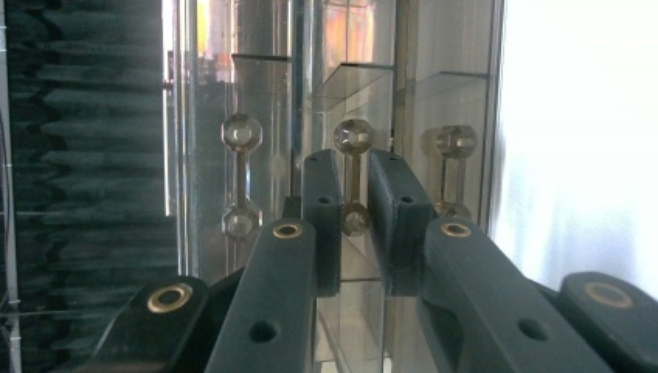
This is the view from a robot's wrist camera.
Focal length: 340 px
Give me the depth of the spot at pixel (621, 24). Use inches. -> About 3.1 in.
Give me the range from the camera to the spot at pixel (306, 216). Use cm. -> About 7.8 cm.
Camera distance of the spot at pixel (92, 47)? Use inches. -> About 69.4 in.
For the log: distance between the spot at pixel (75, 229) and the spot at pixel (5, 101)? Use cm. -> About 71.8 cm.
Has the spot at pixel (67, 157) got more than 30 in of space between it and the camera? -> Yes.
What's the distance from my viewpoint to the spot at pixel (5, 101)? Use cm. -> About 169.0 cm.
